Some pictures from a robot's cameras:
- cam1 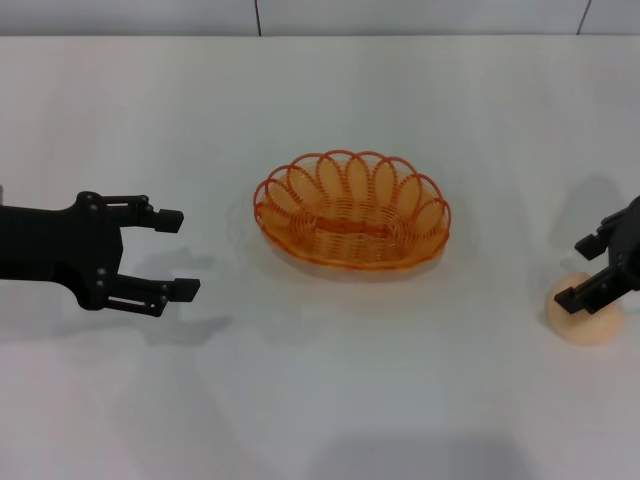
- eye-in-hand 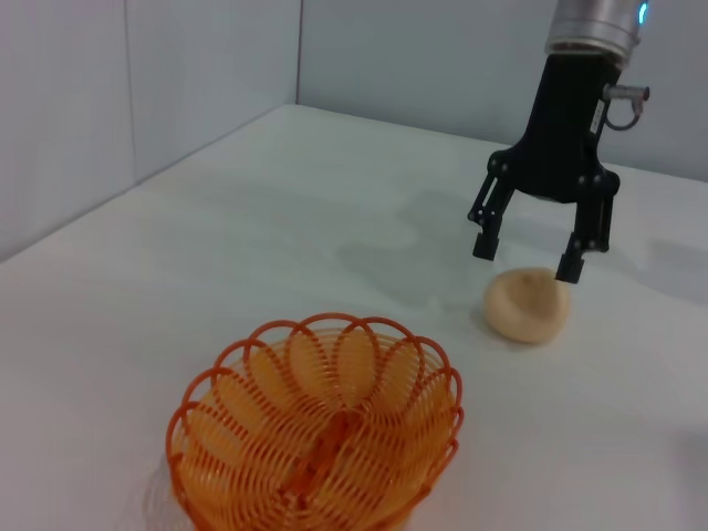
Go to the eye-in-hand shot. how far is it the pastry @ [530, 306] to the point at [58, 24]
40.1 centimeters
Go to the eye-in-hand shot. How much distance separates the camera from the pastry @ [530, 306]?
47.9 centimeters
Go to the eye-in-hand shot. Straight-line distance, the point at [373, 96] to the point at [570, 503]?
66.1 centimeters
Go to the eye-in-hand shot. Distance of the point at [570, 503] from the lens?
36.5 centimeters
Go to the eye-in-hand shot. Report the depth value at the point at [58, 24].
50.1 centimeters
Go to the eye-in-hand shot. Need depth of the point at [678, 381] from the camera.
47.4 centimeters
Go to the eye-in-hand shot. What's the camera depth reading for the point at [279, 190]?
68.5 centimeters
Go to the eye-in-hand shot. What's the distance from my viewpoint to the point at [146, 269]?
52.6 centimeters
